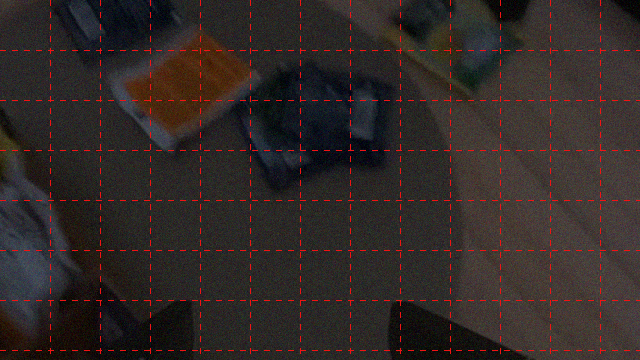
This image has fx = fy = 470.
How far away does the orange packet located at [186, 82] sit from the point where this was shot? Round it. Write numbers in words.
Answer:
Twelve inches.
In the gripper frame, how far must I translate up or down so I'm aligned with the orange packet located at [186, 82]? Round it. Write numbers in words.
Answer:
Up by two inches.
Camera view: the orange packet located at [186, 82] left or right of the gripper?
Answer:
Left.
